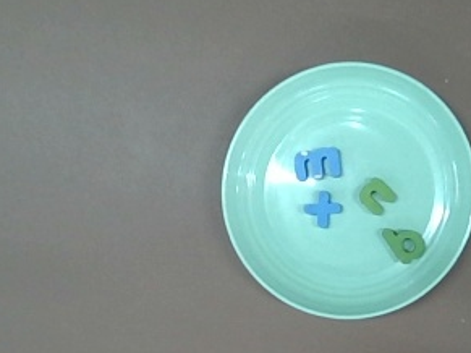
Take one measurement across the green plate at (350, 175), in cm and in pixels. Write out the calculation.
Physical size ≈ 19.9 cm
Opposite edges: (349, 63), (349, 318)
Size in the image = 318 - 63 = 255 px
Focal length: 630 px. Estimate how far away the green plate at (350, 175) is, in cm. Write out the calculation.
Distance from the camera = focal length * physical size / size in the image = 630 * 19.9 / 255 = 49.2 cm
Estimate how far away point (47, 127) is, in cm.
53.7
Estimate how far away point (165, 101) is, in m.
0.53
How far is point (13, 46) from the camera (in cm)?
53.3
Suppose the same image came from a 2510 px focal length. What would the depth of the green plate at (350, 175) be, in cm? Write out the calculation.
Distance from the camera = focal length * physical size / size in the image = 2510 * 19.9 / 255 = 195.9 cm
